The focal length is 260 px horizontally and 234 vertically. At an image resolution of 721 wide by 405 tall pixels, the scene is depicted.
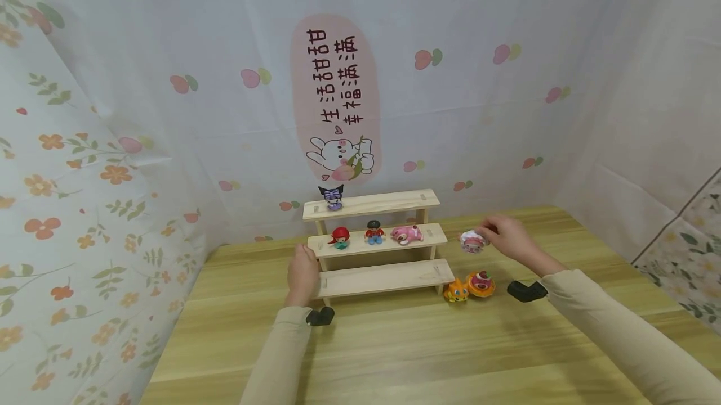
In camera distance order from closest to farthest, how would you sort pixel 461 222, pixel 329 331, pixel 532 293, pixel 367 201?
1. pixel 532 293
2. pixel 329 331
3. pixel 367 201
4. pixel 461 222

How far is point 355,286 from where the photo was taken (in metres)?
0.548

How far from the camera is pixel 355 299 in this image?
21.78 inches

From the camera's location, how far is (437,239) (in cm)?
56.5

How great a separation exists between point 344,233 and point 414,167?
0.241 meters

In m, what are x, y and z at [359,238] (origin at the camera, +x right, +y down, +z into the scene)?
(0.007, 0.087, 0.587)

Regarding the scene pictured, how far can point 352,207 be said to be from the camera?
22.98 inches

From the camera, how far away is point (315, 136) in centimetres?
54.9

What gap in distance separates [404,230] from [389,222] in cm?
21.0

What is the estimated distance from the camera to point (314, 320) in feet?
1.518

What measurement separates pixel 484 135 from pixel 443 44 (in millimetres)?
233

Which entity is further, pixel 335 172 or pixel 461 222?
pixel 461 222

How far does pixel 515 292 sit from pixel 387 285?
0.227 metres

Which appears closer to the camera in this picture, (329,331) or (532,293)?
(532,293)

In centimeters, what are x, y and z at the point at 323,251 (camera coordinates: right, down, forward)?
(-7.1, 11.5, 56.4)

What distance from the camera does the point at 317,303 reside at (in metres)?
0.547

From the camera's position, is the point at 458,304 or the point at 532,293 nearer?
the point at 532,293

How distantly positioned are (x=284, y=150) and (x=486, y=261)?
1.775ft

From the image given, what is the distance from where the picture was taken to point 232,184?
0.610 metres

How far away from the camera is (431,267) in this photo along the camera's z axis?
1.871 feet

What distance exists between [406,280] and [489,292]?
16.3 cm

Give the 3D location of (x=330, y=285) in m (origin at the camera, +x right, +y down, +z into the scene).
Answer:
(-0.055, 0.192, 0.558)

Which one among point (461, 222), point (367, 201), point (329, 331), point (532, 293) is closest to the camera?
point (532, 293)
